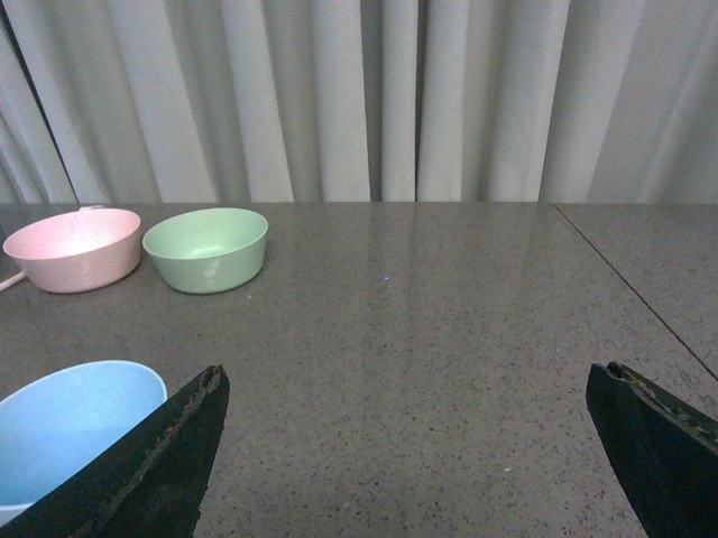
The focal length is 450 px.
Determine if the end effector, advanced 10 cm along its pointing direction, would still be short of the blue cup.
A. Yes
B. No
B. No
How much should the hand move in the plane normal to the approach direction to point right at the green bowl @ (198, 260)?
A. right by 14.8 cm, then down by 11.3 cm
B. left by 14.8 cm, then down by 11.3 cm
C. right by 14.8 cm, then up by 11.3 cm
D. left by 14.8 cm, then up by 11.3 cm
B. left by 14.8 cm, then down by 11.3 cm
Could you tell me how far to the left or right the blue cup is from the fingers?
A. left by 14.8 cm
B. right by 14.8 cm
A. left by 14.8 cm
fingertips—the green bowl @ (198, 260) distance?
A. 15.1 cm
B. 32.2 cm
B. 32.2 cm
